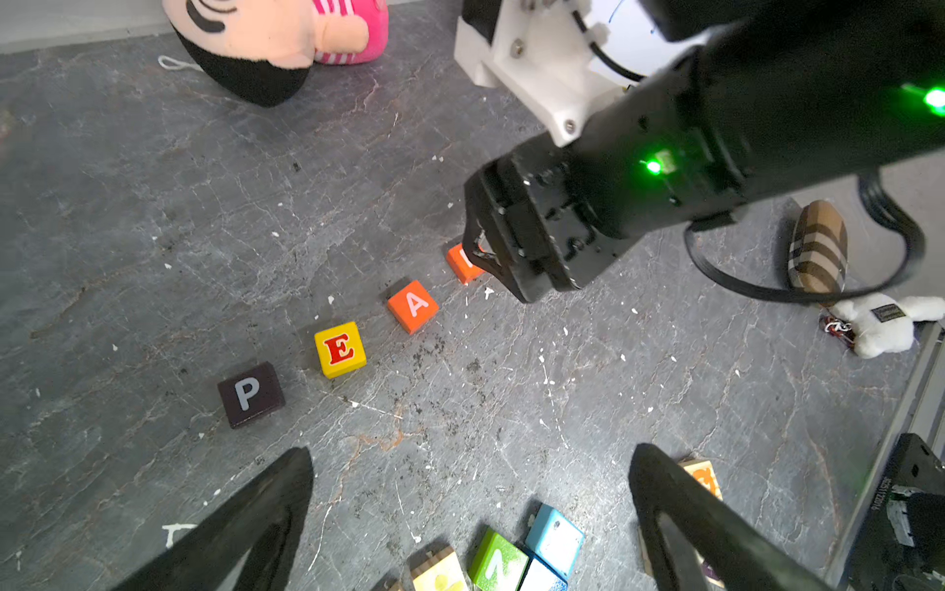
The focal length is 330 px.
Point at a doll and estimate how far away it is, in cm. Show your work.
Position in the image: (276, 40)
Edges: (188, 53), (381, 53)
Size in pixels = 381 - 188 = 193 px
Actual size ≈ 16.2 cm
Depth = focal length * actual size / size in pixels = 330 * 16.2 / 193 = 27.7 cm
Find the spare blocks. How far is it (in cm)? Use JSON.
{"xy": [500, 563], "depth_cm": 21.6}
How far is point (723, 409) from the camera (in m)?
0.319
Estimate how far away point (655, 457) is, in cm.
8.6
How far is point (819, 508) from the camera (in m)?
0.308
